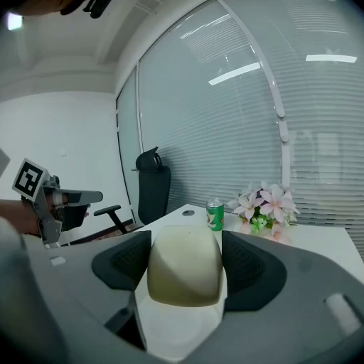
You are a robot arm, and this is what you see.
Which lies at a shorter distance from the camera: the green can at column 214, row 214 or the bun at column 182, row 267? bun
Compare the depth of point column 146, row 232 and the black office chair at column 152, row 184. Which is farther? black office chair at column 152, row 184
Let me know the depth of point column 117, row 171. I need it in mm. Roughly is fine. 1728
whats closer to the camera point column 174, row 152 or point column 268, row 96 point column 268, row 96
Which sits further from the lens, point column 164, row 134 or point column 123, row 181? point column 123, row 181
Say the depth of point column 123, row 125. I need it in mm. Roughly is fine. 1376
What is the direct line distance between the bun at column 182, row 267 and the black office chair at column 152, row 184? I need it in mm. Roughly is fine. 757
